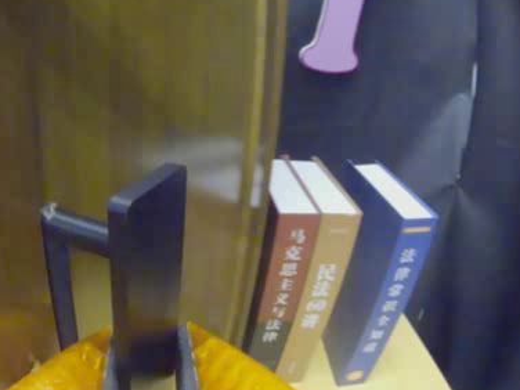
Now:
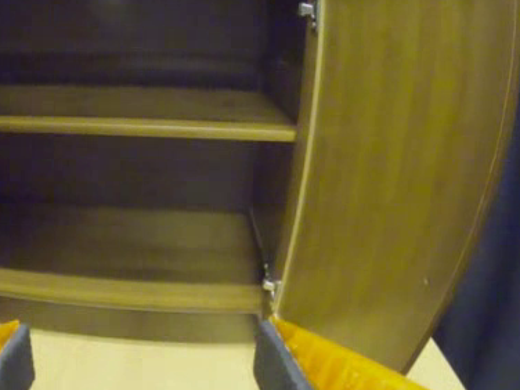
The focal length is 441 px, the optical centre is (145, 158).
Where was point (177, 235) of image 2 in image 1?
hidden
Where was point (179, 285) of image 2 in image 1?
hidden
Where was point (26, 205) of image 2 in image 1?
out of view
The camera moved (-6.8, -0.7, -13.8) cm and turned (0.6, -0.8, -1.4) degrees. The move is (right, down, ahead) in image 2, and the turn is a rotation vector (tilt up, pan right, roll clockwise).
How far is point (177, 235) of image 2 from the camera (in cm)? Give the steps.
Match in image 1: hidden, so can't triangulate
Depth by eye ~ 68.6 cm
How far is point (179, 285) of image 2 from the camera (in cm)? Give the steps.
Match in image 1: hidden, so can't triangulate
Depth by eye ~ 55.9 cm
